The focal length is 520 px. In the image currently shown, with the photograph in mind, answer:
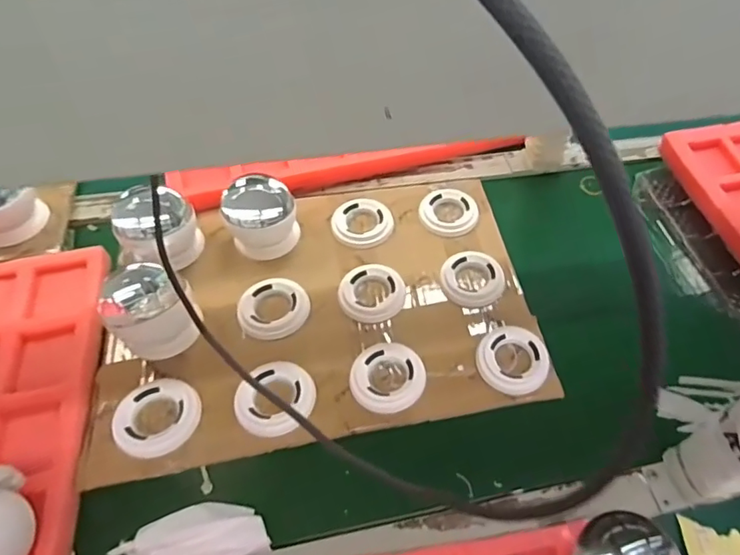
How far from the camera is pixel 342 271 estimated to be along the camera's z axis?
1.948 ft

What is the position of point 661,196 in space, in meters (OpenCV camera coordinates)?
(0.394, -0.108, 0.647)

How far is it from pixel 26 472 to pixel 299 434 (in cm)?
21.9

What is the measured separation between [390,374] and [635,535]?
0.252 metres

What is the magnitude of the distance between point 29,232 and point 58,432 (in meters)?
0.256

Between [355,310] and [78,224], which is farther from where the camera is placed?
[78,224]

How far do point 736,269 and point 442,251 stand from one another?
1.151ft

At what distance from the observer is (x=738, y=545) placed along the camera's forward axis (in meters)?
0.390

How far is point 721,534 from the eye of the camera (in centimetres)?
39.8

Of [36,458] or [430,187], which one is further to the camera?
[430,187]

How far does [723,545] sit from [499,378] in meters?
0.235

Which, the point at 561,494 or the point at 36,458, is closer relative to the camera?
the point at 561,494

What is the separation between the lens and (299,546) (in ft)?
1.421

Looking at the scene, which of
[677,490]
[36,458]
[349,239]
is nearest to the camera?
[677,490]

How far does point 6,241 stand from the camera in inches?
25.30

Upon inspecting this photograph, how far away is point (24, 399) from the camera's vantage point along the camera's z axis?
0.518 metres

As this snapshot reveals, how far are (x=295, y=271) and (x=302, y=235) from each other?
0.164 feet

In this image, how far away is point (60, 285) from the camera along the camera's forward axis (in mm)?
582

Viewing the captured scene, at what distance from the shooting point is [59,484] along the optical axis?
1.535 ft

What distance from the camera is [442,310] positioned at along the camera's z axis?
54.9 centimetres

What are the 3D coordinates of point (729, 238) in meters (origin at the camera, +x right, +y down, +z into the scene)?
(0.434, -0.047, 0.567)

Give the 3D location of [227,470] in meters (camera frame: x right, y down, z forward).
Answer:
(-0.121, 0.172, 0.476)

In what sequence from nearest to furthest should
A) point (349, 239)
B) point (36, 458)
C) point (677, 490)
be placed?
point (677, 490) < point (36, 458) < point (349, 239)
